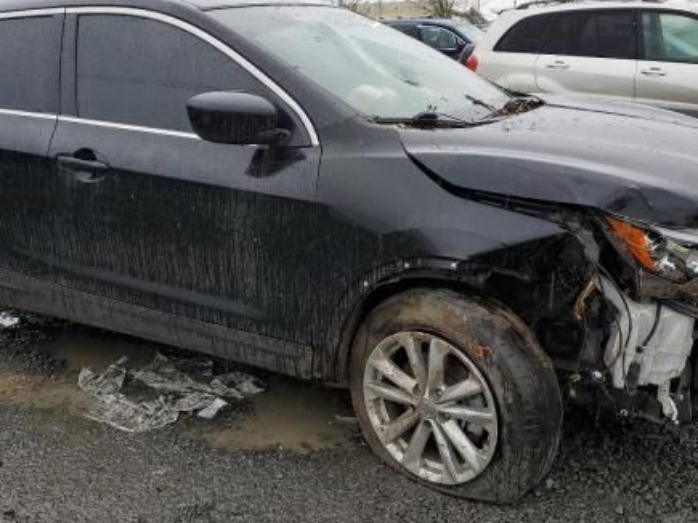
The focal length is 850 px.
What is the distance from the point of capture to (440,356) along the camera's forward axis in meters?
2.91

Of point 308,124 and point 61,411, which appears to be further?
point 61,411

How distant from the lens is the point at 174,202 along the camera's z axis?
10.7 ft

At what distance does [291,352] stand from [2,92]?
1846 millimetres

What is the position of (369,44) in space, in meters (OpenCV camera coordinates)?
(0.09, -0.97, 3.78)

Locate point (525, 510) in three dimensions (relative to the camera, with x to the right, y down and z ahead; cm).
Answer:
(60, 85, 294)

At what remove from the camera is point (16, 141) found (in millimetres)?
3647

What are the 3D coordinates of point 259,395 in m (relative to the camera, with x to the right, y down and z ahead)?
(-0.40, 0.60, 3.82)

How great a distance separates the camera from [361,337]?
307cm

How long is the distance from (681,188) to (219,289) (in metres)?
1.68

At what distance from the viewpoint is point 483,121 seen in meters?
3.36

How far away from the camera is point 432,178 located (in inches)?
112

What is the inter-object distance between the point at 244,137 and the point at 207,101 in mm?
182

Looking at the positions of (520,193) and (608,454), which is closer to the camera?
(520,193)

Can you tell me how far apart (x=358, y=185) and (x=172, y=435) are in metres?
1.35

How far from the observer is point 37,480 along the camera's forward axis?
124 inches

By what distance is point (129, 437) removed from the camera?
347cm

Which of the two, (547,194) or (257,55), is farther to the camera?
(257,55)

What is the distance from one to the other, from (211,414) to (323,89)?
4.85 feet

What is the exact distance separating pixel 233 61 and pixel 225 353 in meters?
1.14

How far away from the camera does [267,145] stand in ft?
10.0
